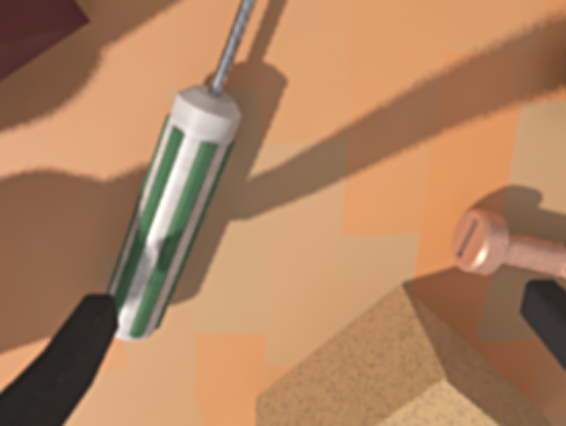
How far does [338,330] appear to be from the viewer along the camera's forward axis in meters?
0.17

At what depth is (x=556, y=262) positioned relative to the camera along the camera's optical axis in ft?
0.46

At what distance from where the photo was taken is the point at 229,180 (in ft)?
0.45

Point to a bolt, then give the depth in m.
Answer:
(490,243), 0.131 m

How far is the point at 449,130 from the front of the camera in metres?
0.13

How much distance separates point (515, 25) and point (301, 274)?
0.312 feet

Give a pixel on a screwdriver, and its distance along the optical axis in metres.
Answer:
(184, 173), 0.117 metres

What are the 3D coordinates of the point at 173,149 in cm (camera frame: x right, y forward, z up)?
(-2.7, 11.4, 1.6)

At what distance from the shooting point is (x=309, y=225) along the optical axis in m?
0.15

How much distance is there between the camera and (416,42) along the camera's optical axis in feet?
0.40

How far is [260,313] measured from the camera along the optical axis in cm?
16.0

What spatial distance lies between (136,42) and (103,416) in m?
0.14

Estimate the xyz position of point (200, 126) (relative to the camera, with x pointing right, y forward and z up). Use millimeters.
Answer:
(-20, 112, 21)

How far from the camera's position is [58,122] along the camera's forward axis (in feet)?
0.42
